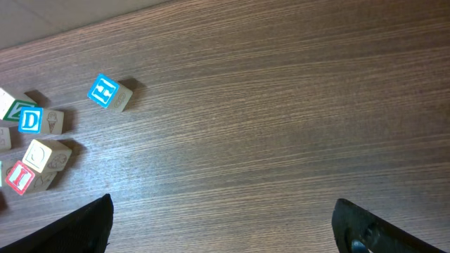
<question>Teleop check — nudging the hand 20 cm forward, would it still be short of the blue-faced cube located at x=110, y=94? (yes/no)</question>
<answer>no</answer>
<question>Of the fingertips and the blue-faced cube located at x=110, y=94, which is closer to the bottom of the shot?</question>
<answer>The fingertips are closer to the bottom edge than the blue-faced cube located at x=110, y=94.</answer>
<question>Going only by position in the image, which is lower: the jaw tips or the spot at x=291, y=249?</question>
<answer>The spot at x=291, y=249 is lower in the image.</answer>
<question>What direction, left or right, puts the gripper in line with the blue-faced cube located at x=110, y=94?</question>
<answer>Left for the blue-faced cube located at x=110, y=94.</answer>
